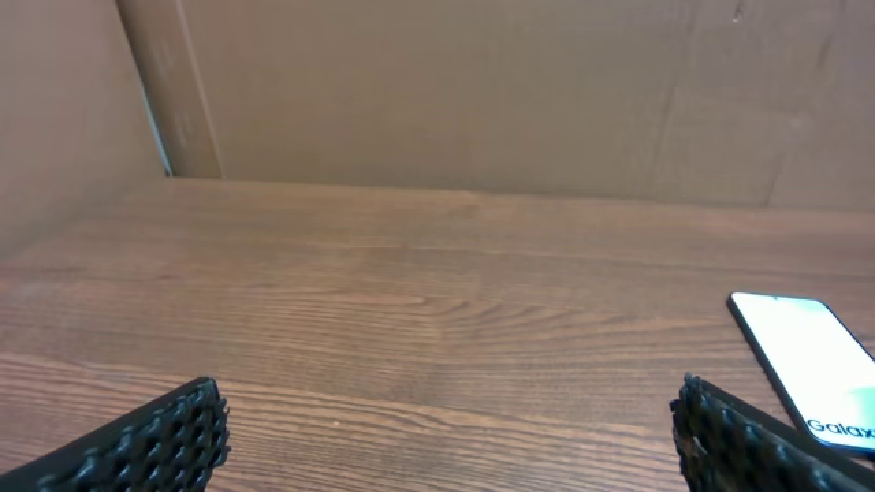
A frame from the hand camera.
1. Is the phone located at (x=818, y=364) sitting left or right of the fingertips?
Right.
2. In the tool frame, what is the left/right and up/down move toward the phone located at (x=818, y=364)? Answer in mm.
275 millimeters right, 144 millimeters down.
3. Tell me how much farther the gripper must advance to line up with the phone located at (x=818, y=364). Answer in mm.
Approx. 178 millimeters.
